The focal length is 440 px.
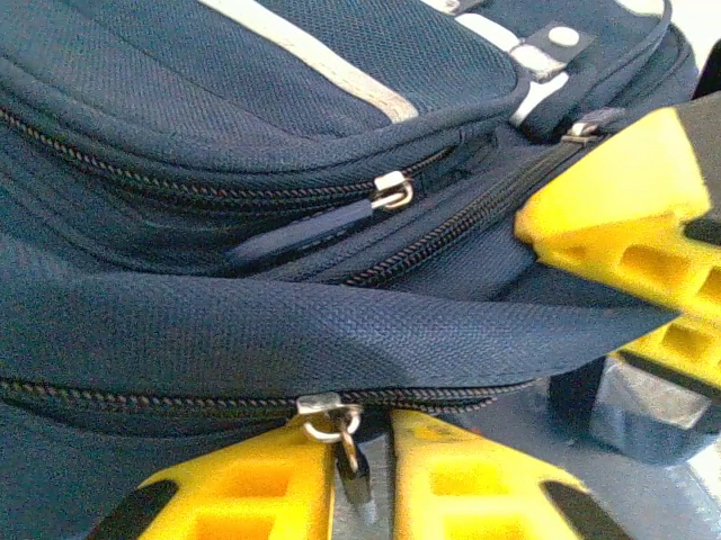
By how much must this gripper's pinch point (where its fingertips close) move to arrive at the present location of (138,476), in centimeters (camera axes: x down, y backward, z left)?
(1.1, -0.3, 4.9)

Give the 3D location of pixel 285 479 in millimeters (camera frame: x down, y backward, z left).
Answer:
(32, -68, 11)

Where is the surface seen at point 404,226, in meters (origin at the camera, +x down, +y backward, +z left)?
(-0.010, -0.100, -0.011)

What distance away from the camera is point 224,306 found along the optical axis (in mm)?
74

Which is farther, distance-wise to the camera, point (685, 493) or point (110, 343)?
point (685, 493)

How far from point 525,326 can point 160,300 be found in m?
0.07

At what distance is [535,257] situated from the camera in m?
0.11

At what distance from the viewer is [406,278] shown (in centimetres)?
10.1

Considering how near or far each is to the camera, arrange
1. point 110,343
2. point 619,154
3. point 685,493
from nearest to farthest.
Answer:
point 110,343
point 619,154
point 685,493

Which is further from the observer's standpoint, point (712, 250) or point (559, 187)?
point (559, 187)

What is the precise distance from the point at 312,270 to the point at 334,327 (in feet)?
0.06

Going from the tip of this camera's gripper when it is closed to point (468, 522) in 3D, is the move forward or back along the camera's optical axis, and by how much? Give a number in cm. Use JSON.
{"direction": "back", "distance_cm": 3.5}

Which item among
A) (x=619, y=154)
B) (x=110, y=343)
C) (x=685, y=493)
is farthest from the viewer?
(x=685, y=493)

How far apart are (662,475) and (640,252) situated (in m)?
0.24

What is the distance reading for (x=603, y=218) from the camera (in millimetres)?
90

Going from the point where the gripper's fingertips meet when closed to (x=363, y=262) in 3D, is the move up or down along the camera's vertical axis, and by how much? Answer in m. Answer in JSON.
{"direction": "up", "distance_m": 0.036}

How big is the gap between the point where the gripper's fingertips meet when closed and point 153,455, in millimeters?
44

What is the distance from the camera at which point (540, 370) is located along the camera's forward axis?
0.09 m

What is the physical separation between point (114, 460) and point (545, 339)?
0.09 m

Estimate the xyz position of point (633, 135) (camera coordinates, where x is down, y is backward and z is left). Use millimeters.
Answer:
(-30, -96, -61)

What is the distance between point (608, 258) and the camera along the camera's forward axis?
9.3 centimetres

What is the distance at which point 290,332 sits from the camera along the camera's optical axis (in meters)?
0.07

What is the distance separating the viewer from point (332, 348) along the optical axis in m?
0.08

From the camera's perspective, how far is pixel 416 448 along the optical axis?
73mm

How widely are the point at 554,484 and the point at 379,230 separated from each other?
0.06m
